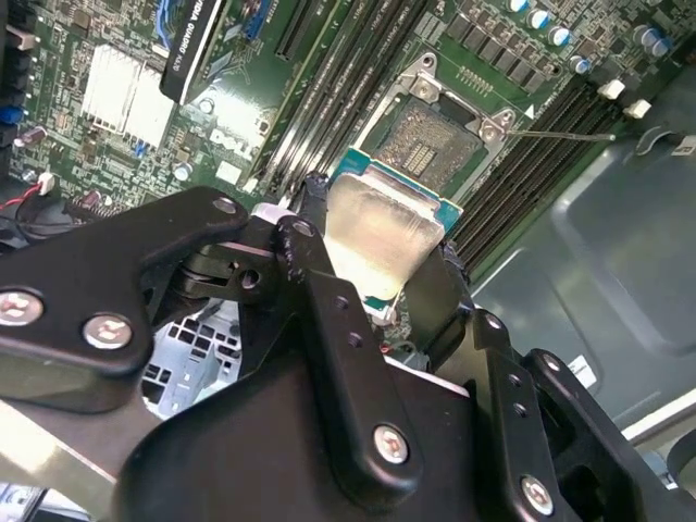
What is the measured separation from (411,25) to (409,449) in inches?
8.37

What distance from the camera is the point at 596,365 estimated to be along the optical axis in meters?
0.200

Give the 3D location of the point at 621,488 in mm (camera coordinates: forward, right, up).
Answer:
(82, 53, -44)

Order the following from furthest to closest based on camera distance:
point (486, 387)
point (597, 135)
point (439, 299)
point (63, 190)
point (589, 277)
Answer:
point (63, 190)
point (597, 135)
point (589, 277)
point (439, 299)
point (486, 387)

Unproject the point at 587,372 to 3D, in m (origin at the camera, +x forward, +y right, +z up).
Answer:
(0.203, 0.115, -0.054)

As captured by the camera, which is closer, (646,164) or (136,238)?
(136,238)

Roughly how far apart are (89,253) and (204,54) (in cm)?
12.1

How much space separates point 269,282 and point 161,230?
3.0cm

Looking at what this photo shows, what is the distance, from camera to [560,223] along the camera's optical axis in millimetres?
265

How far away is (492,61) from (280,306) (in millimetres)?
196

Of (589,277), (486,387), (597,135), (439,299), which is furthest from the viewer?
(597,135)

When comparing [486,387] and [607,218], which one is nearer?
[486,387]

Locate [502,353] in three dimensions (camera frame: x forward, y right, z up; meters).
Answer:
(0.106, 0.039, -0.023)

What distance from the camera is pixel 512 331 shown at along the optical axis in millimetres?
260

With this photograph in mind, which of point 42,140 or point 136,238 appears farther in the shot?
point 42,140

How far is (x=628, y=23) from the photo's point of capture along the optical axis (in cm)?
21.6

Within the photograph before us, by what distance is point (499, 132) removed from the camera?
0.808ft

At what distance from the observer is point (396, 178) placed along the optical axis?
13.9 cm

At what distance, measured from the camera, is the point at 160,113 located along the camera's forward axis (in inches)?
9.43

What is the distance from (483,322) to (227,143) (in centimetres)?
19.5

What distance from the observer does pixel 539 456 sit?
0.075m

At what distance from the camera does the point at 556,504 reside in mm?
67

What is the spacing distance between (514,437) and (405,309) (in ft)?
0.831
